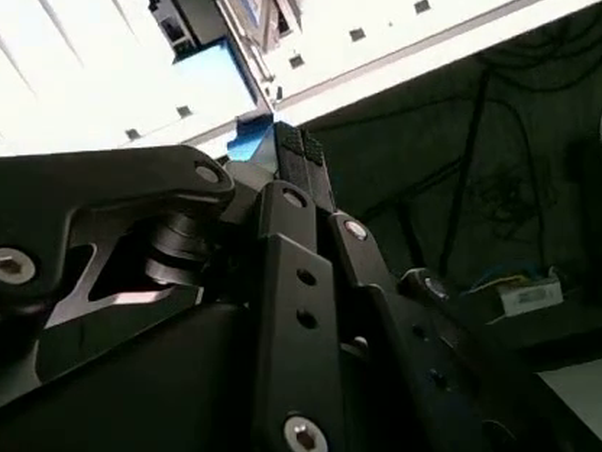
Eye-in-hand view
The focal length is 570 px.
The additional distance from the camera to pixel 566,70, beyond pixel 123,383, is 1.19 m.
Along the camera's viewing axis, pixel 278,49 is 0.35 m out.
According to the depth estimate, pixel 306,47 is 0.35 m from the camera.
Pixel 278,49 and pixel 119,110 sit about 0.11 m from each other.
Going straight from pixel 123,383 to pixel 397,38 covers 0.32 m.
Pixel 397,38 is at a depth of 0.35 m.
